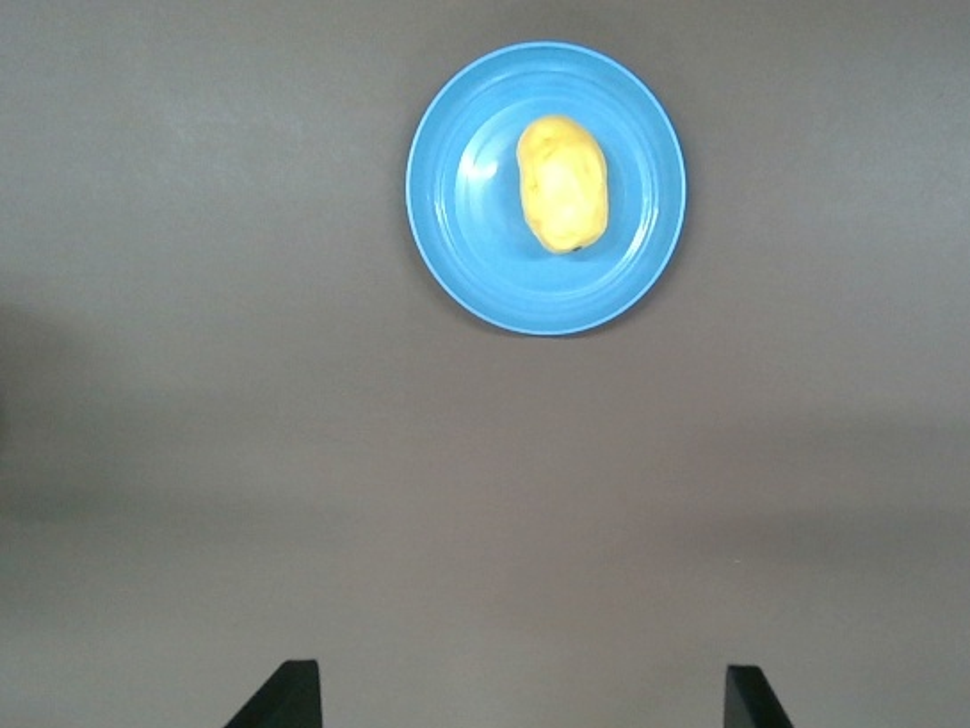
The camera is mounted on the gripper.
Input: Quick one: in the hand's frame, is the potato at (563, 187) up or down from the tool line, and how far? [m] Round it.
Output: 0.19 m up
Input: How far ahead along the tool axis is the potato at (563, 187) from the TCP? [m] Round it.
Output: approx. 0.32 m
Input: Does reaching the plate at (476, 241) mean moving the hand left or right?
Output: left
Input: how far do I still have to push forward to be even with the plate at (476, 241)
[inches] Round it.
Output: approx. 14 in
